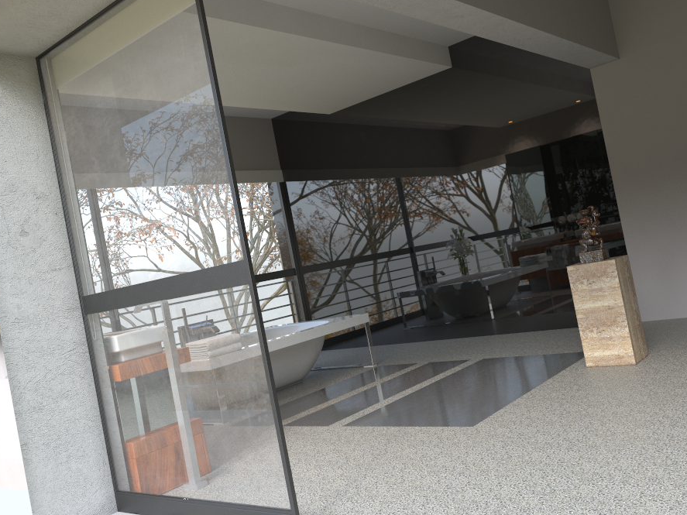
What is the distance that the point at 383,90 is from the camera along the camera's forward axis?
7.47m

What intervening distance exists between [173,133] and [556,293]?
4.00 metres

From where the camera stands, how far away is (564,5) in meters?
5.10

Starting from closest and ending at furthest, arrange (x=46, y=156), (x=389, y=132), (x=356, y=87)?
1. (x=46, y=156)
2. (x=356, y=87)
3. (x=389, y=132)

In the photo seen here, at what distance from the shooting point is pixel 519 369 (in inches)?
198

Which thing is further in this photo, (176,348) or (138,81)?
(138,81)

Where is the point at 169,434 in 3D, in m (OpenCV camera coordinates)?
(-0.53, 0.54, 2.10)

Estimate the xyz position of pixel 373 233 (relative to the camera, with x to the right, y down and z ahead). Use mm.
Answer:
(348, -277, 7885)

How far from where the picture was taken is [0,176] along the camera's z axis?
3242 mm

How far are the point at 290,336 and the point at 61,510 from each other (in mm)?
2711

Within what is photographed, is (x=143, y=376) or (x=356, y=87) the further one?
(x=356, y=87)

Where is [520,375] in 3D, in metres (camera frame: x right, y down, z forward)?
(1.25, 0.83, 4.83)

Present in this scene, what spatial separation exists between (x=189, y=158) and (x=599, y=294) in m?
2.78

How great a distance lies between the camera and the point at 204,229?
12.2 meters

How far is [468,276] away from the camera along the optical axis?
7.17 metres

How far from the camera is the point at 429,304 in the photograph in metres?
7.51

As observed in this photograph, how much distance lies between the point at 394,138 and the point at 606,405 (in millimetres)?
4521

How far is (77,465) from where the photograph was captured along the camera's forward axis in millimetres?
3317

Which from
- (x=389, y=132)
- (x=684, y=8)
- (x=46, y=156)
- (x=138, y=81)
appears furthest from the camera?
(x=389, y=132)

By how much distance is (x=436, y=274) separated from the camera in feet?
24.3

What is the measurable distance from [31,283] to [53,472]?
89 centimetres

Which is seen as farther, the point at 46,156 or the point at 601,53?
the point at 601,53

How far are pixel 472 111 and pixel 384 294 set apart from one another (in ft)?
7.51
